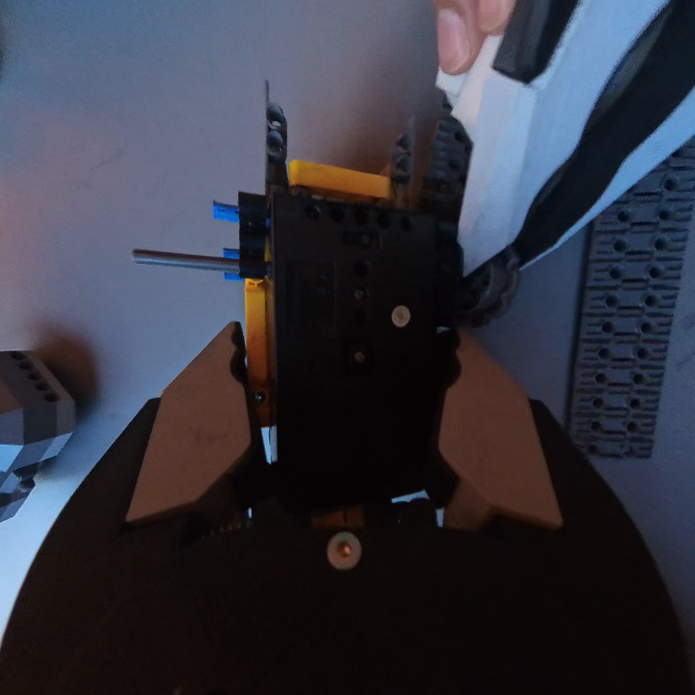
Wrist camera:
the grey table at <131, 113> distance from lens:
15 centimetres
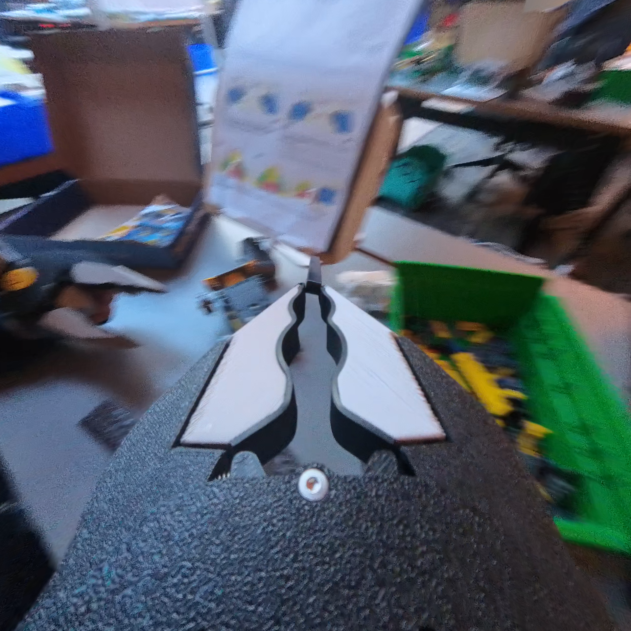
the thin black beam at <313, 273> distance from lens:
16 centimetres
